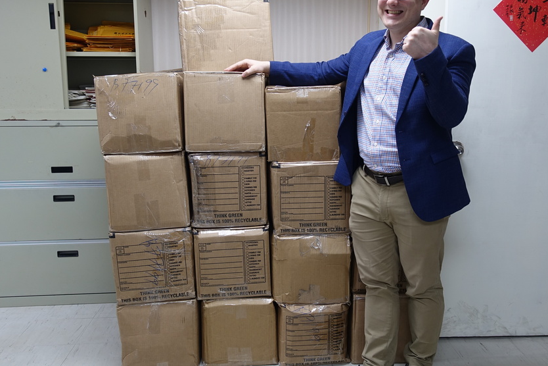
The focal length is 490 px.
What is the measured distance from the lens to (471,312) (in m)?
2.24

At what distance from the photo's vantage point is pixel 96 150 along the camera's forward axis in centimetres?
266

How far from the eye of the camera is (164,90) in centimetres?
190

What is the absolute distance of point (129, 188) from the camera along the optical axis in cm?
195

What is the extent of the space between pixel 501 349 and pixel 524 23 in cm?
144

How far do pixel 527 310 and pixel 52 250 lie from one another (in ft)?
7.91

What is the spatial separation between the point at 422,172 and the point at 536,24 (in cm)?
98

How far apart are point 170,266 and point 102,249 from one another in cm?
87

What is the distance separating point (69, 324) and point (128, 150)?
1125mm

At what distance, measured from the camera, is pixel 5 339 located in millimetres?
2399

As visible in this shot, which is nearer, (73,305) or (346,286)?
(346,286)

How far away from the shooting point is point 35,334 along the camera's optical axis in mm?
2436

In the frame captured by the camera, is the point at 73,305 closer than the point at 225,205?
No

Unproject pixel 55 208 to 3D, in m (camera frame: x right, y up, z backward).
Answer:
(-1.15, -0.13, -2.69)

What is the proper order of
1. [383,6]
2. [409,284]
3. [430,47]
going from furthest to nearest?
[409,284]
[383,6]
[430,47]

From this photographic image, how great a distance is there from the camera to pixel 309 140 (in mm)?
1945

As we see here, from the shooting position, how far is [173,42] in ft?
9.73

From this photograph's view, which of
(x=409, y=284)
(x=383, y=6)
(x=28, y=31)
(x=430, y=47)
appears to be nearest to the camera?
(x=430, y=47)

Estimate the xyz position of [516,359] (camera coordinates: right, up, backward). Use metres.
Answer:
(1.05, -0.76, -2.09)

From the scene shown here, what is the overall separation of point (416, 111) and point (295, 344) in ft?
3.56

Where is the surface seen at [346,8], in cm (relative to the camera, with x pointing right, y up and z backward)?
(45, 108, -301)

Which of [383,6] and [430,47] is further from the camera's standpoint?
[383,6]

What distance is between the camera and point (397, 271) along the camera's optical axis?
188 centimetres
